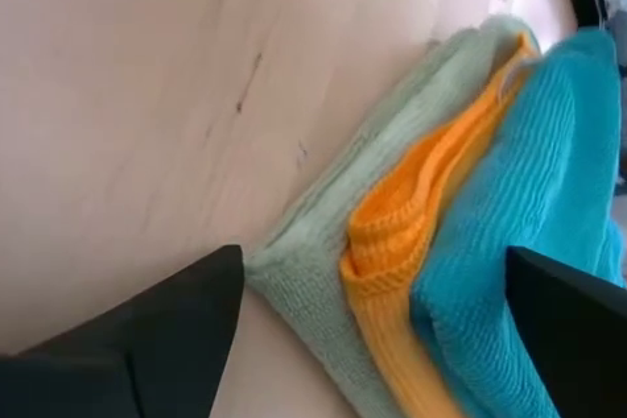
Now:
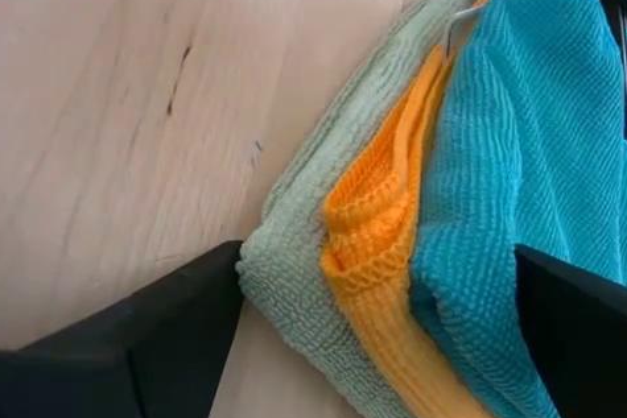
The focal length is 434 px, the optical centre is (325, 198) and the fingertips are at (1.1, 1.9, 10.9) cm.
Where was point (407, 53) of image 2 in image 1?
[443, 91]
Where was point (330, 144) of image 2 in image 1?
[362, 162]
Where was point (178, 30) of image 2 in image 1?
[255, 36]
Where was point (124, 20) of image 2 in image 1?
[215, 17]
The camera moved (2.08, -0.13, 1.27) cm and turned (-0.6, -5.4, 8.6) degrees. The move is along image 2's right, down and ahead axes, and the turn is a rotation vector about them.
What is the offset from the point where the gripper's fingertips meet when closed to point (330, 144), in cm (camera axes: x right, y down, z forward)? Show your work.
Match in image 1: (362, 162)
Lens distortion: small
Corrected for the turn = (362, 162) rotated by (0.6, 5.4, -8.6) degrees = (397, 149)
Disparity in x = 397 - 330 = 67 px
Pixels from centre = 397 - 325 = 72 px
Depth = (focal length · move right - pixels from centre · move ahead) / disparity = (434 · 2.08 - 72 · 1.27) / 67 = (902.72 - 91.44) / 67 = 811.28 / 67 = 12.1 cm
Right of the camera = (x - centre x) · depth / focal length = (330 - 325) · 12.1 / 434 = 0.1 cm
Down from the camera = (y - centre y) · depth / focal length = (144 - 198) · 12.1 / 434 = -1.5 cm
From the fingertips = (right, down, depth) - fingertips = (0.1, -1.5, 12.1) - (1.1, 1.9, 10.9) = (-1.0, -3.4, 1.2) cm
Between the fingers? no
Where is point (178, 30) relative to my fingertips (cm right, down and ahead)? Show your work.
Match in image 1: (255, 36)
Lens distortion: small
Corrected for the turn = (255, 36) rotated by (0.6, 5.4, -8.6) degrees = (273, 42)
Disparity in x = 273 - 178 = 95 px
Pixels from centre = 273 - 325 = -52 px
Depth = (focal length · move right - pixels from centre · move ahead) / disparity = (434 · 2.08 - (-52) · 1.27) / 95 = (902.72 - (-66.04)) / 95 = 968.76 / 95 = 10.2 cm
Right of the camera = (x - centre x) · depth / focal length = (178 - 325) · 10.2 / 434 = -3.5 cm
Down from the camera = (y - centre y) · depth / focal length = (30 - 198) · 10.2 / 434 = -3.9 cm
From the fingertips = (right, down, depth) - fingertips = (-3.5, -3.9, 10.2) - (1.1, 1.9, 10.9) = (-4.6, -5.8, -0.7) cm
Between the fingers? no
